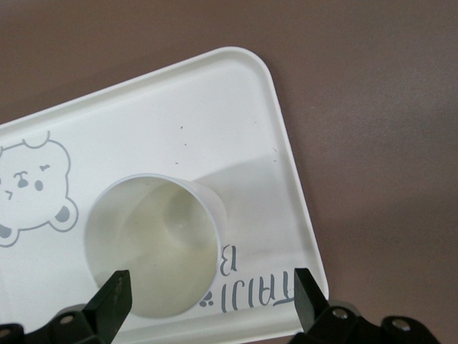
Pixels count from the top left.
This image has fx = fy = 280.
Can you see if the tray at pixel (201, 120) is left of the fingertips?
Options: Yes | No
Yes
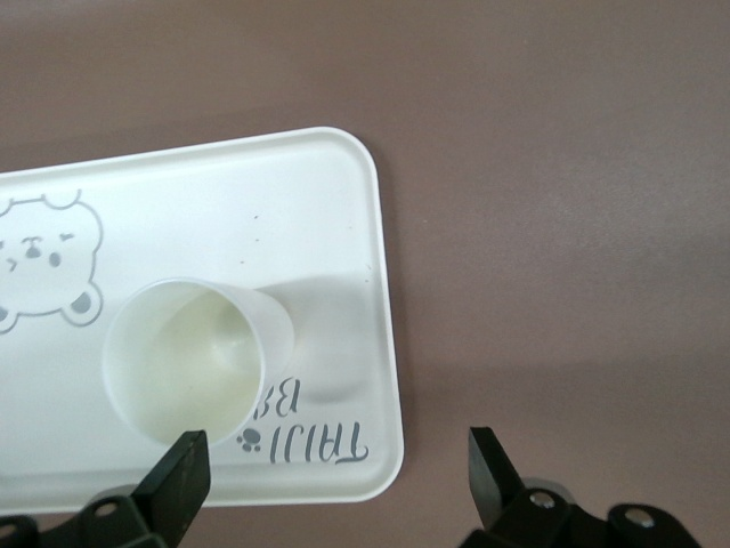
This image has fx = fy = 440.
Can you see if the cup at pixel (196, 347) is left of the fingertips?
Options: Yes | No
Yes
